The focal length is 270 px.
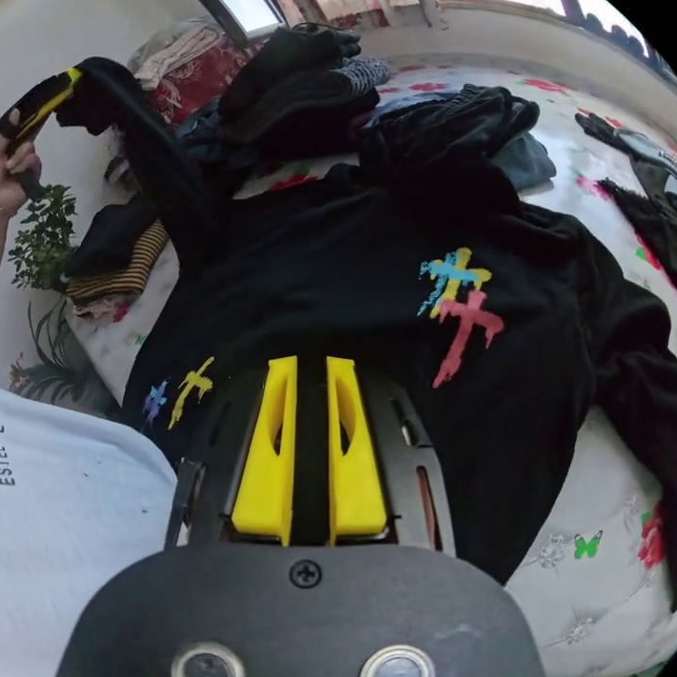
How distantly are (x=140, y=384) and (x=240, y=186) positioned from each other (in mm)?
669

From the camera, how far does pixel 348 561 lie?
43mm

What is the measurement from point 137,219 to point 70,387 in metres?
1.264

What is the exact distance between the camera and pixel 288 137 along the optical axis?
614mm

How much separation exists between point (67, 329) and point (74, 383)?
0.337m

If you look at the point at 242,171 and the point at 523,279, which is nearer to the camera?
the point at 523,279

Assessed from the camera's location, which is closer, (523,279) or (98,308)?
(523,279)

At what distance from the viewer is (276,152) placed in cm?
68.6

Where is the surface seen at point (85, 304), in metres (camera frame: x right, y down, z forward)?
(-0.854, -0.146, 0.644)

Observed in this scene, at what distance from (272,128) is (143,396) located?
70.5cm

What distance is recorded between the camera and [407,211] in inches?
16.26

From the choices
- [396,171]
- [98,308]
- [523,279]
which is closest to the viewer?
[523,279]

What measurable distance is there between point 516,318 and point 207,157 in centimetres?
85.7

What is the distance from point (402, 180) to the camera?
42.9 centimetres

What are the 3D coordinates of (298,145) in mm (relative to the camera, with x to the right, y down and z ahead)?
(-91, -545, 641)

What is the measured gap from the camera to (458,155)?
1.162 feet

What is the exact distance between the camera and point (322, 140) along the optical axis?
2.005 ft

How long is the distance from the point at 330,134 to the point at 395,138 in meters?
0.258

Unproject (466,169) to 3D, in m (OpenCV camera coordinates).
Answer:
(0.209, -0.267, 0.359)

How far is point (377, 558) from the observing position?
4.4 cm

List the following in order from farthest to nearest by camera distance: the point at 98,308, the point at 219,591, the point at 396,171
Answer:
the point at 98,308 > the point at 396,171 > the point at 219,591

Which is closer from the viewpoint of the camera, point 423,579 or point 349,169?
point 423,579

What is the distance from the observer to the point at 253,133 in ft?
1.926
